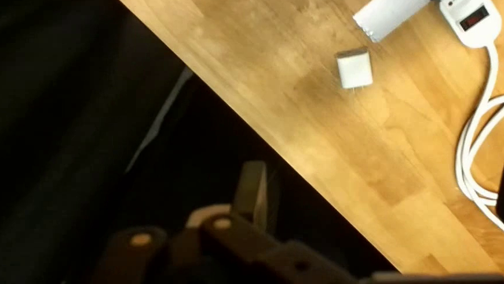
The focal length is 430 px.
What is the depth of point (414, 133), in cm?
61.7
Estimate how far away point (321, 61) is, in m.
0.568
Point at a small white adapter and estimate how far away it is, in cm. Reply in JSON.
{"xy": [354, 69], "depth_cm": 54.3}
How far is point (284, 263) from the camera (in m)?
0.090
